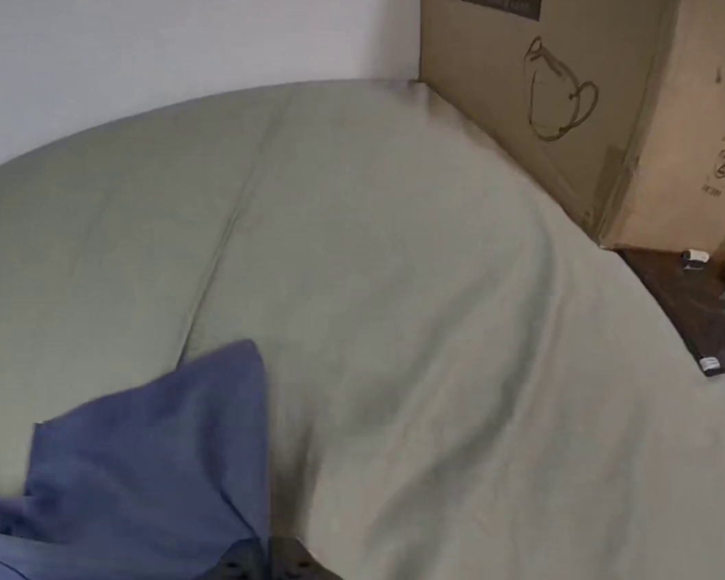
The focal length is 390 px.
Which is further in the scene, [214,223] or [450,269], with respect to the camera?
[214,223]

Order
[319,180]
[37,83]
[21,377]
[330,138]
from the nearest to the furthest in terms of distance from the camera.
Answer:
[21,377]
[319,180]
[330,138]
[37,83]

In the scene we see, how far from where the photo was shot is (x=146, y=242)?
13.18 inches

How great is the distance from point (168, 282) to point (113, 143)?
1.450 ft

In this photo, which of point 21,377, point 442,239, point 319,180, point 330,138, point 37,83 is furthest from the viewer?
point 37,83

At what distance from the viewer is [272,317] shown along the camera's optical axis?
0.887 ft

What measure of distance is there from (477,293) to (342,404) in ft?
0.470

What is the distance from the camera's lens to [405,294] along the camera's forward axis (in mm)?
294

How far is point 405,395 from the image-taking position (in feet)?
0.759

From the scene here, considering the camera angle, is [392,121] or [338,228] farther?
[392,121]

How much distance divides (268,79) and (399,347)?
706 millimetres

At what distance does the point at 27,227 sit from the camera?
0.378 metres

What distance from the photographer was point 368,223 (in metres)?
0.357

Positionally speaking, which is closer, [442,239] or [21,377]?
[21,377]

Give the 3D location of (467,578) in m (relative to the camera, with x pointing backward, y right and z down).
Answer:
(-0.157, 0.063, 0.138)

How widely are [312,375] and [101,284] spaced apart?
0.217 meters

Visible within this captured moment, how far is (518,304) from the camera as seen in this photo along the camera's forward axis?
29.7cm

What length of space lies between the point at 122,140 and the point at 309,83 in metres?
0.377

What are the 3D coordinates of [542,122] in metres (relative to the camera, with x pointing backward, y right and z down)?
(-0.451, 0.235, -0.219)

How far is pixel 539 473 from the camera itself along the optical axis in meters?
0.200

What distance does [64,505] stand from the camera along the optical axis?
0.153 m

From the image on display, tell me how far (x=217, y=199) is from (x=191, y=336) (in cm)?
18.9

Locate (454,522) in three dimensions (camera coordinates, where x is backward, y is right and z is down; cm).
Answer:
(-17.8, 5.5, 11.7)
